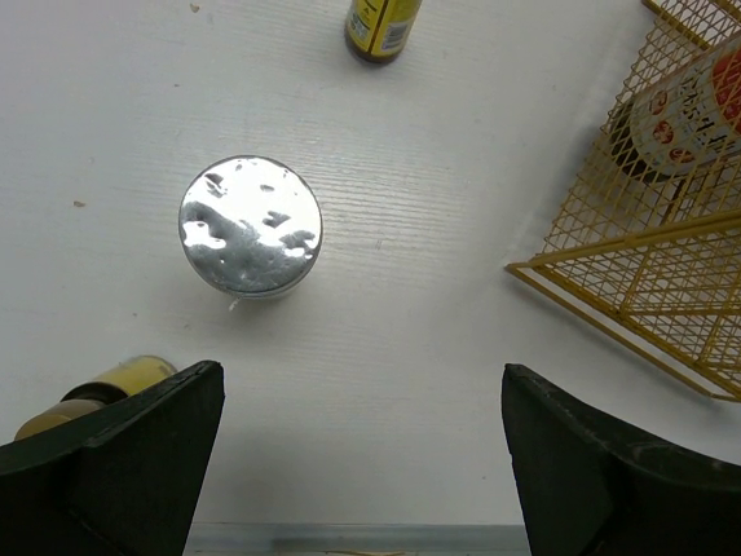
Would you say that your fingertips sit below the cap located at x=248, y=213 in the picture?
yes
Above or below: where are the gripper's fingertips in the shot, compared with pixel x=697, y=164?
below
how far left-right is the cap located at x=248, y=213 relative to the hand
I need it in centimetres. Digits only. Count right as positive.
-4.7
